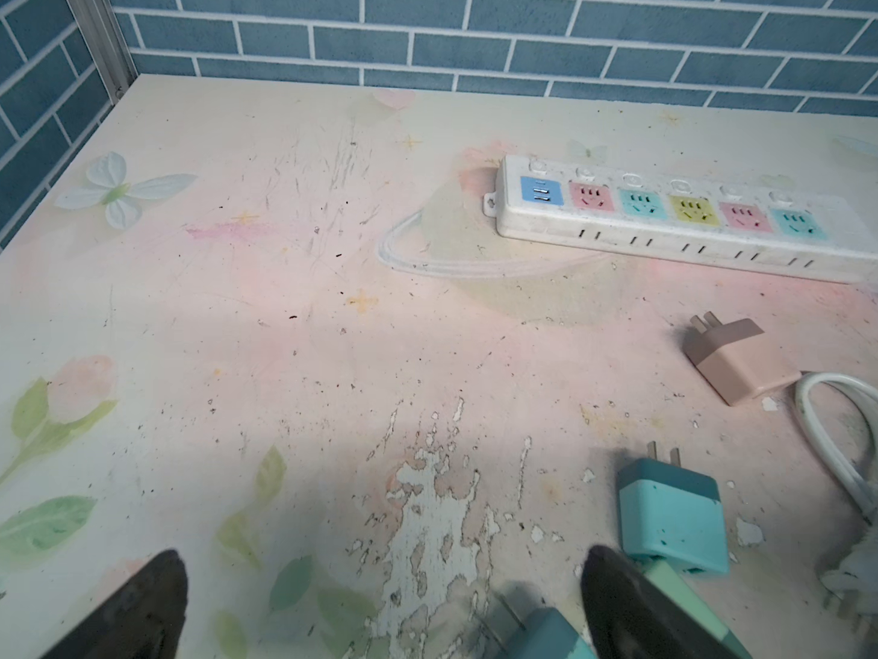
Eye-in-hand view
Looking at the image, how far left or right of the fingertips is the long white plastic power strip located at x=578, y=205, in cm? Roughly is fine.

Right by 16 cm.

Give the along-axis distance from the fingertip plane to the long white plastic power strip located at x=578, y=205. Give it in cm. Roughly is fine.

About 27 cm.

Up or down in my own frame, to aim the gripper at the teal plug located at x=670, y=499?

Down.

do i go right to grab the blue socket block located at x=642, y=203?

Yes.

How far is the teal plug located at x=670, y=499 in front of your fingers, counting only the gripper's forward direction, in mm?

About 82 mm.

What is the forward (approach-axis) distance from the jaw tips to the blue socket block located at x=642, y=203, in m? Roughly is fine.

About 0.28 m.

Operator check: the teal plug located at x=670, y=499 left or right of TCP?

Right.

